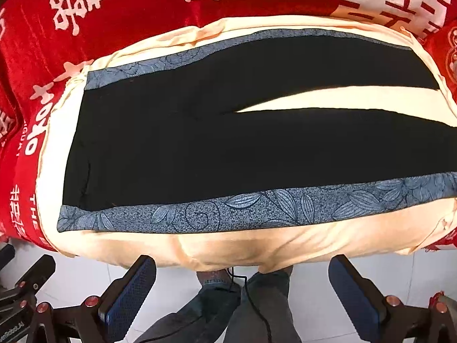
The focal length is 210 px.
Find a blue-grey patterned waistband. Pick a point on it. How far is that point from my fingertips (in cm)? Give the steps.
Where the fingertips would meet: at (244, 256), depth ≈ 12.9 cm
Blue-grey patterned waistband: at (292, 206), depth ≈ 27.8 cm
Ahead = object depth - fingertip depth = 27.8 - 12.9 = 14.9 cm
Right of the fingertips ≈ 6.7 cm
Down from the fingertips ≈ -2.6 cm
Straight-line distance = √(ahead² + right² + down²) = √(14.9² + 6.7² + (-2.6)²) = 16.5 cm
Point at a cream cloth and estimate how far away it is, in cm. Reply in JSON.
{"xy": [407, 230], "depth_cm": 27.5}
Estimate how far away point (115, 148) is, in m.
0.31
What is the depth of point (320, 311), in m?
0.75
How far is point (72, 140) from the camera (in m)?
0.35
